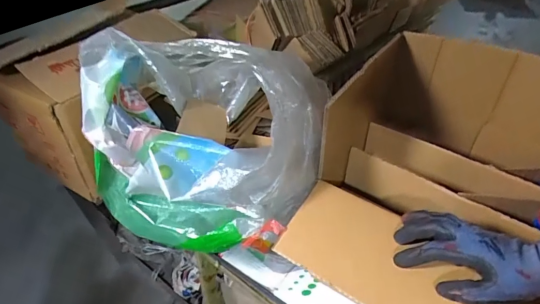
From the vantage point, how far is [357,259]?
0.49 meters

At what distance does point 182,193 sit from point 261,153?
0.12 m

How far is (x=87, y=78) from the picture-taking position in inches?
20.21

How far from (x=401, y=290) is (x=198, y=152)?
31.1 cm

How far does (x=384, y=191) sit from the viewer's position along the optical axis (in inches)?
24.87

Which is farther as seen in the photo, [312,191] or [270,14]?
[270,14]

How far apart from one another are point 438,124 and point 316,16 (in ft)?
1.00

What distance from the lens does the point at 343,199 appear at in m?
0.54

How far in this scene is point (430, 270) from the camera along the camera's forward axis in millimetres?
454

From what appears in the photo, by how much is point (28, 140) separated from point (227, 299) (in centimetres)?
63.1

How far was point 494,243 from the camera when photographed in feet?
1.36

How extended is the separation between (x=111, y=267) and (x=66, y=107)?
1.03 metres

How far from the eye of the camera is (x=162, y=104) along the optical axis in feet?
2.31

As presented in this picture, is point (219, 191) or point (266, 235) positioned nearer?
point (219, 191)

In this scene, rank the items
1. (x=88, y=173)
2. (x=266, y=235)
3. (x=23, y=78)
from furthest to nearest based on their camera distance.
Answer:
(x=88, y=173) → (x=23, y=78) → (x=266, y=235)

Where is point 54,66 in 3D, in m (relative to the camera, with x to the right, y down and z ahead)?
(-0.442, -0.174, 0.759)

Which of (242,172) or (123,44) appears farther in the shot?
(123,44)

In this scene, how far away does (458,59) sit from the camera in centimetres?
64.2

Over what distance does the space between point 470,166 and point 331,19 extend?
14.56 inches

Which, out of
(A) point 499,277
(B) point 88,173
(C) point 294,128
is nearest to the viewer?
(A) point 499,277

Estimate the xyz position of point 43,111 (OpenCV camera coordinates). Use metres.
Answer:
(-0.445, -0.080, 0.727)

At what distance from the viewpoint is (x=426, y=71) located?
63.4 centimetres

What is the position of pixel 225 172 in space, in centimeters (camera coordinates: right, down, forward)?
(-5.5, 2.5, 46.0)
